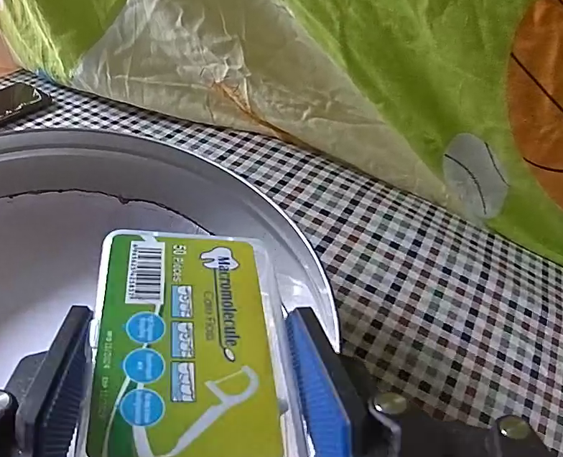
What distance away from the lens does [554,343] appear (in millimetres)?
256

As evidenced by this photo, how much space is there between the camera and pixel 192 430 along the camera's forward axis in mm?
84

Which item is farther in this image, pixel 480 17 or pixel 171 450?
pixel 480 17

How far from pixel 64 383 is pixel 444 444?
0.250 ft

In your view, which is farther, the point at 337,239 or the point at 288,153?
the point at 288,153

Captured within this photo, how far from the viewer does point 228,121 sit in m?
0.383

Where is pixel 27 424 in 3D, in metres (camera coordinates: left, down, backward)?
(0.043, 0.036, -0.063)

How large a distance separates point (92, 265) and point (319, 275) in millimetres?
131

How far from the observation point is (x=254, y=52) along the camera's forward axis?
33.2 cm

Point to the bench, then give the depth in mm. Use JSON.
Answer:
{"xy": [508, 319], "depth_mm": 268}

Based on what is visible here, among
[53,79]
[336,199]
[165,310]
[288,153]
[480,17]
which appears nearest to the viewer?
[165,310]

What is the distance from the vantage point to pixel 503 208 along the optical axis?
1.062 ft

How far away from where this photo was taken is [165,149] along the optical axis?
238 mm

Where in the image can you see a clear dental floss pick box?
[192,355]

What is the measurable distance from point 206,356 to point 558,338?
273mm

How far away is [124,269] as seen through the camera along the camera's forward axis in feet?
0.368

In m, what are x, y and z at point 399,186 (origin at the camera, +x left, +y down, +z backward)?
(-0.099, -0.033, -0.358)

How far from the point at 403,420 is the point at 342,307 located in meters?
0.182

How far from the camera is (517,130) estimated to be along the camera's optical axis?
27.1 centimetres
